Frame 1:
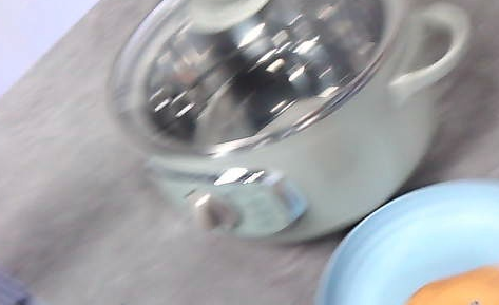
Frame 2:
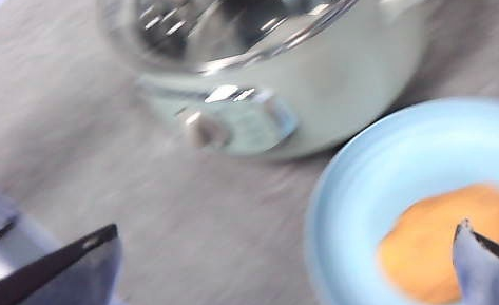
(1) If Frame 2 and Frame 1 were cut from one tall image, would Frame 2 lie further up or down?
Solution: Down
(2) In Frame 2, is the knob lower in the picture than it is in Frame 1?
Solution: No
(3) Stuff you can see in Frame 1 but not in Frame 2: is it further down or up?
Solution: Up
